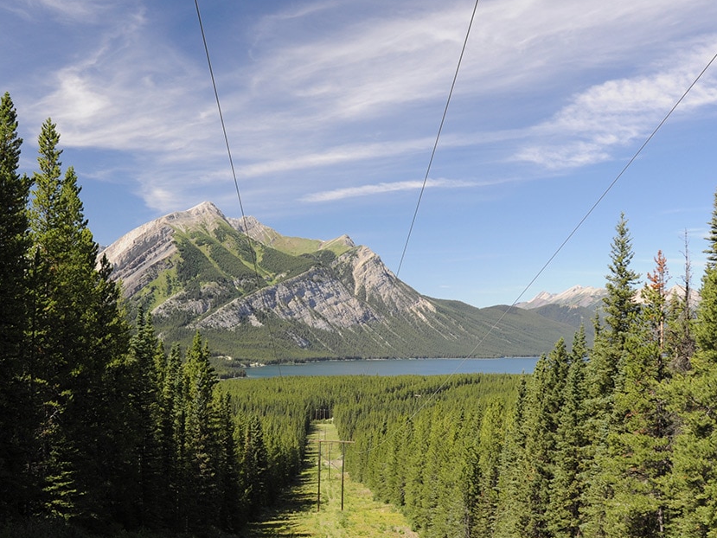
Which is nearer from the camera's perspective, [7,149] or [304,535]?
[7,149]

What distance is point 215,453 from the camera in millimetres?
40760

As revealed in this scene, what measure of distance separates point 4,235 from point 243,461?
45.1m

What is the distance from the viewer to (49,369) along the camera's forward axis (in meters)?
22.4

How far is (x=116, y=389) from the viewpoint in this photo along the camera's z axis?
2679cm

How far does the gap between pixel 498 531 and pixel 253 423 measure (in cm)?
3570

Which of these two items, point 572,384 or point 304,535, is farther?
point 304,535

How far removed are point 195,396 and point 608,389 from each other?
111 ft

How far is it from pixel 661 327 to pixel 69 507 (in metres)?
36.1

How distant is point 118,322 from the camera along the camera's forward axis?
27.8 metres

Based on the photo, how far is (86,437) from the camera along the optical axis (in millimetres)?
23887

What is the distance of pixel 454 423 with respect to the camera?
74865 mm

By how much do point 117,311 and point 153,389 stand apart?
32.6 ft

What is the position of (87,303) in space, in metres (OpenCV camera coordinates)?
(-14.64, 1.88, 24.94)

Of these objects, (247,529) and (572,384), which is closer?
(572,384)

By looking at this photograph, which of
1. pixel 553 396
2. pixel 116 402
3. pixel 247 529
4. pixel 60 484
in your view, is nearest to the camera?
pixel 60 484

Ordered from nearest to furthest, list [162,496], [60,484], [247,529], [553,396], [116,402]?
[60,484]
[116,402]
[162,496]
[553,396]
[247,529]

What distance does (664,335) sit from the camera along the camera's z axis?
33498 mm

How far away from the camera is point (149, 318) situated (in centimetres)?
4189

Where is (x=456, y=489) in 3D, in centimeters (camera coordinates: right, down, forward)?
(1089, 2529, 5513)

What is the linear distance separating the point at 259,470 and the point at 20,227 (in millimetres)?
53749

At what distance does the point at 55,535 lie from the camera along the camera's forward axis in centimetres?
1731

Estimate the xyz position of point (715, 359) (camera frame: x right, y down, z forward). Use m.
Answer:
(17.92, 4.77, 26.52)
